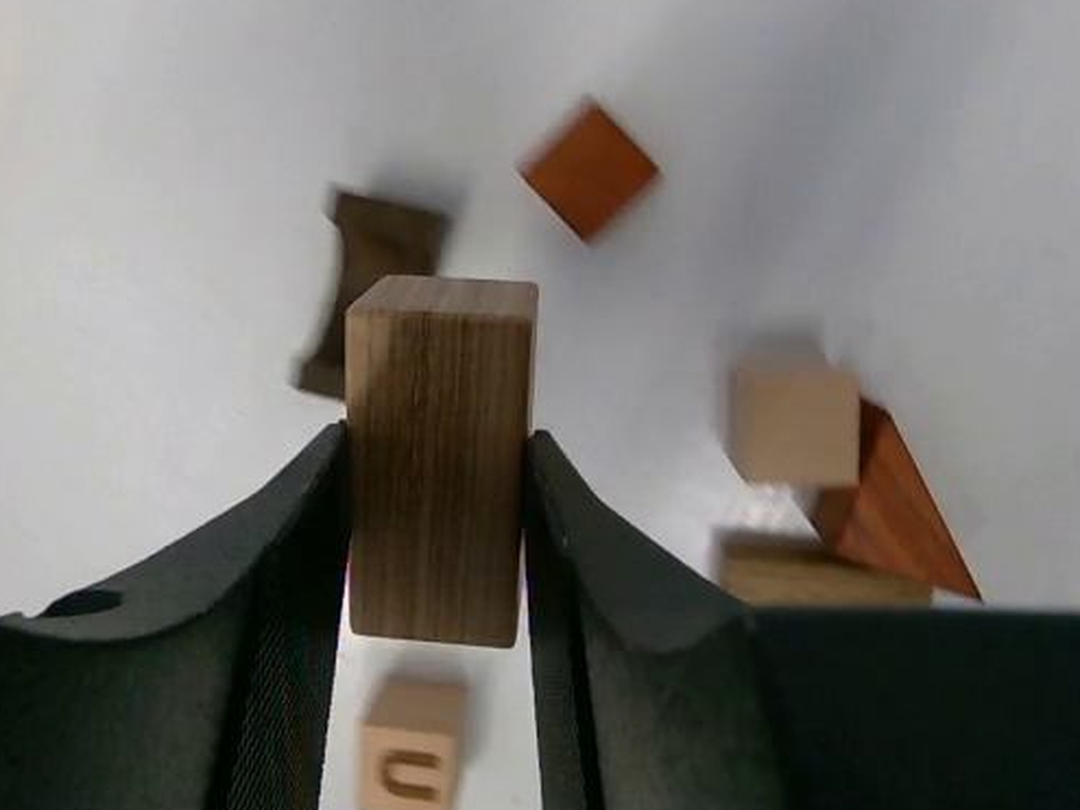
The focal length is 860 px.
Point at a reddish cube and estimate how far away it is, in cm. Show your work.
Location: (588, 171)
Endpoints: (552, 210), (628, 134)
Apparent size = √((628 - 552)² + (210 - 134)²) = 107 px
Actual size ≈ 3.1 cm
Depth = focal length × actual size / apparent size = 860 × 3.1 / 107 = 24.9 cm
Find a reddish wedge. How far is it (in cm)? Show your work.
Location: (900, 514)
Endpoints: (827, 546), (930, 493)
Apparent size = √((930 - 827)² + (546 - 493)²) = 116 px
Actual size ≈ 3.1 cm
Depth = focal length × actual size / apparent size = 860 × 3.1 / 116 = 23.0 cm
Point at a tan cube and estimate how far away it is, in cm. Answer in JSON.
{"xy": [790, 424], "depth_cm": 23.5}
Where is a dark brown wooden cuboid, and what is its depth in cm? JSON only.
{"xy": [444, 470], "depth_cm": 14.0}
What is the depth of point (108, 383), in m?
0.293
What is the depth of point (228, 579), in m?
0.081
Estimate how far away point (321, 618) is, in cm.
11.6
